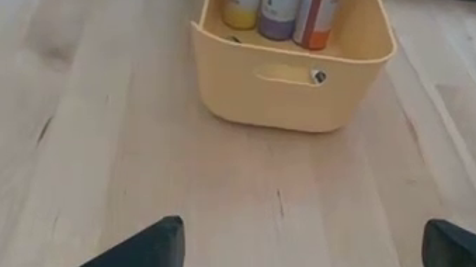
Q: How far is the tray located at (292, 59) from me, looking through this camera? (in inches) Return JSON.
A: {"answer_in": 11.4}
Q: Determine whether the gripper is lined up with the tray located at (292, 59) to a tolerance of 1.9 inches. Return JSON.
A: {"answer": true}
